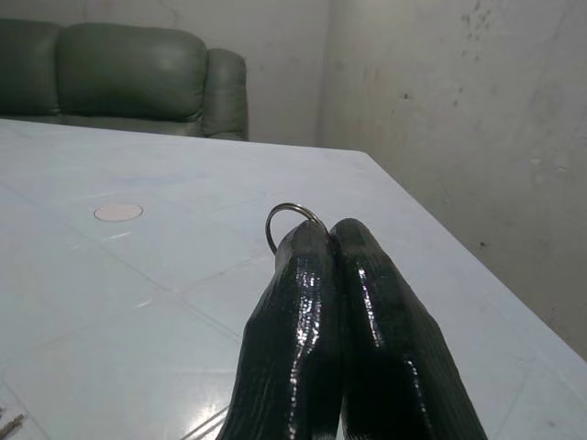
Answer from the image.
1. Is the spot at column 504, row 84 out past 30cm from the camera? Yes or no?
yes
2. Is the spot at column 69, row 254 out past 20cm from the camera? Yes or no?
yes
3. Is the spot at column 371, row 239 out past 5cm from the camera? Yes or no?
yes
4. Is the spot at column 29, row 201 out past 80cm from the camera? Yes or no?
no
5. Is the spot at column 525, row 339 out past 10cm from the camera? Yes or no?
yes
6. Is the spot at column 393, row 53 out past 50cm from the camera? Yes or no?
yes
